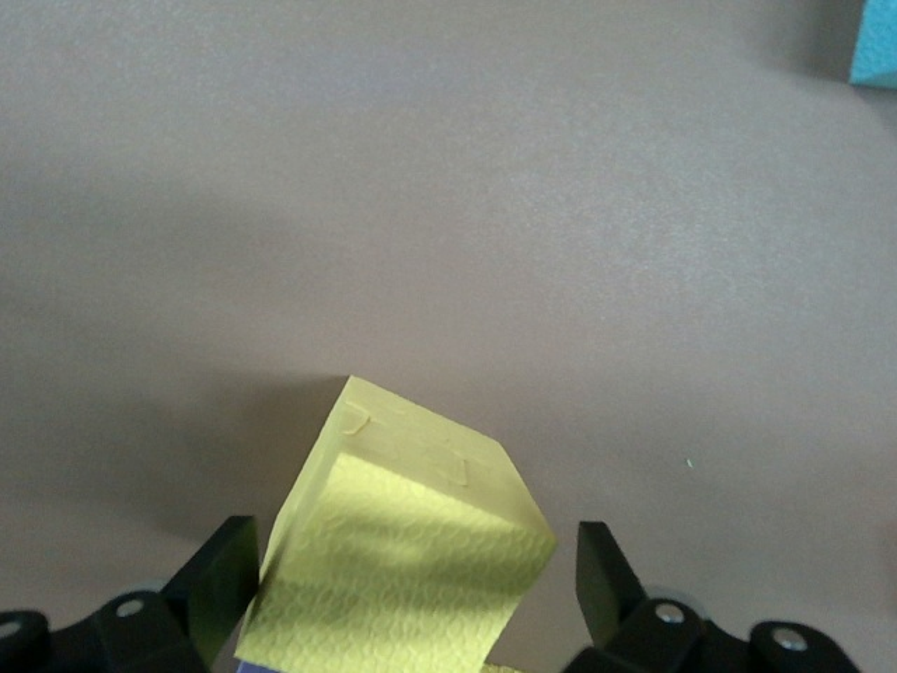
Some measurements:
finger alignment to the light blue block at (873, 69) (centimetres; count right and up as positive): 15, 15
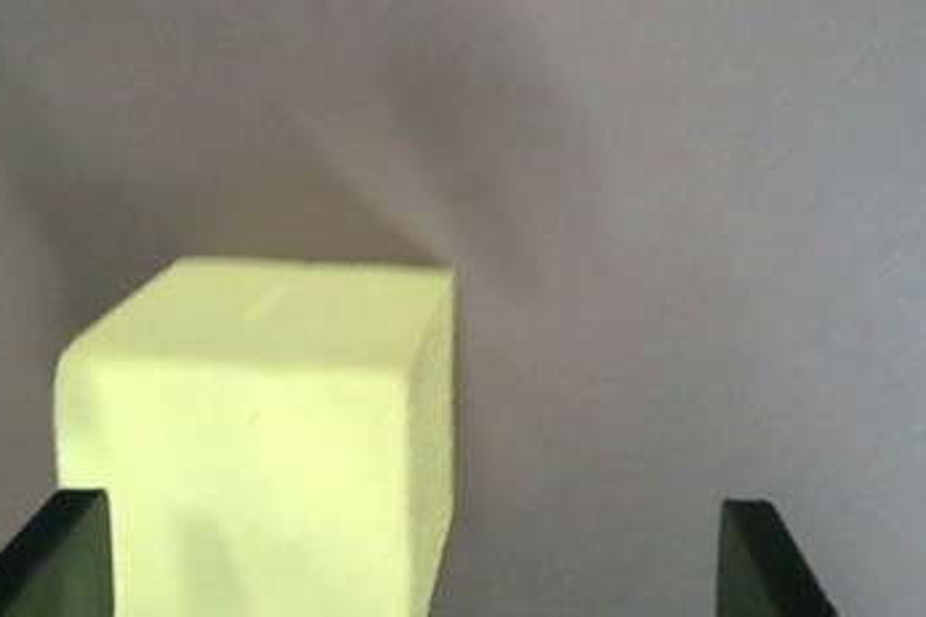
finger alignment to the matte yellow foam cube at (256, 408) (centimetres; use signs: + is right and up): -3, 2
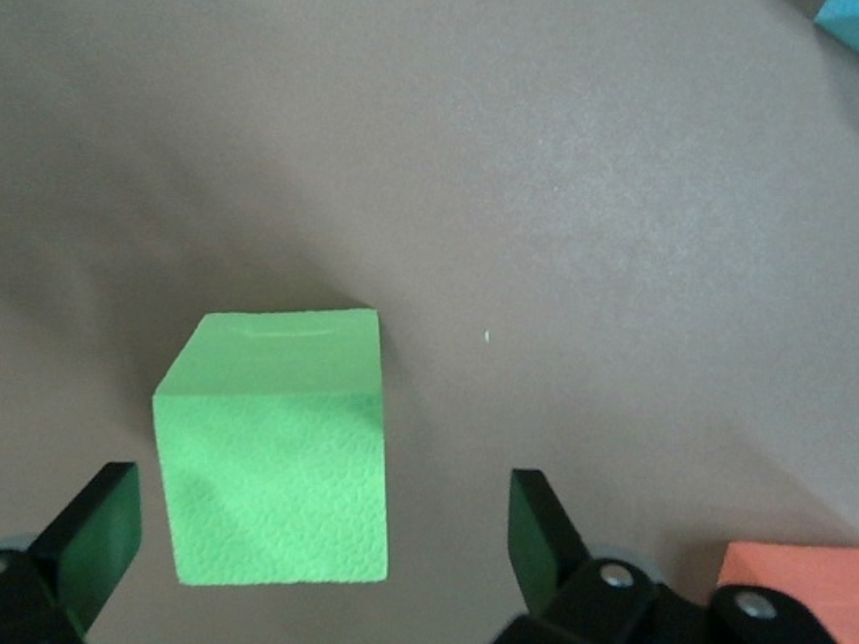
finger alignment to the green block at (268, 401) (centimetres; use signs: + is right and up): -1, 3
